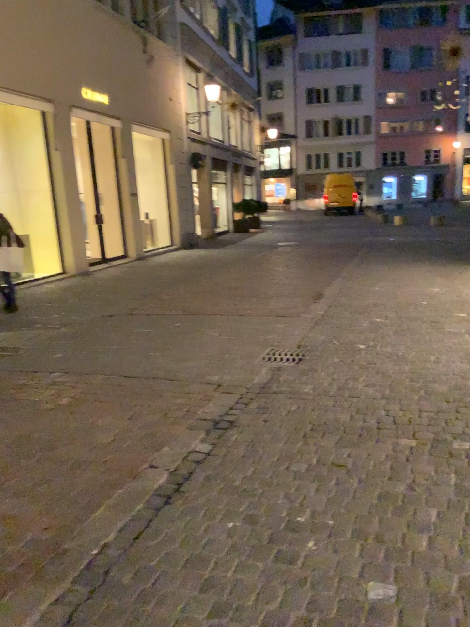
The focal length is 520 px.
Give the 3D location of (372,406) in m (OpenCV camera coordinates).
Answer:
(0.89, 0.64, 3.33)

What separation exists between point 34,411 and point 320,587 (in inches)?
96.8

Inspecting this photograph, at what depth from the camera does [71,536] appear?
2184mm

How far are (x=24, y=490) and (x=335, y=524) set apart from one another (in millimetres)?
1521

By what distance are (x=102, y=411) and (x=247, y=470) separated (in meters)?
1.30

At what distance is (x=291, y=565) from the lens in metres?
1.89

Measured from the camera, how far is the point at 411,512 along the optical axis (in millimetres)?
2160

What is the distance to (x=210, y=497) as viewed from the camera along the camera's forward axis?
2.41m

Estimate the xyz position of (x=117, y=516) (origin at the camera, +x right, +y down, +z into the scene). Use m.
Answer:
(-0.52, 0.94, 2.31)

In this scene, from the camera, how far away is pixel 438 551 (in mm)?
1906

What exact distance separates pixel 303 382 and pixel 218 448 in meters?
1.18

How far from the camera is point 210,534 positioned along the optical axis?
6.99ft

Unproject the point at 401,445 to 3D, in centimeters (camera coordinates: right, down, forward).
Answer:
(89, 74, 276)

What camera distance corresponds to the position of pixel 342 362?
4273 millimetres

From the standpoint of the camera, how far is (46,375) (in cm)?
434

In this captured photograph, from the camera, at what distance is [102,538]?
7.08 ft

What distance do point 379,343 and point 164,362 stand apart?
6.39 ft
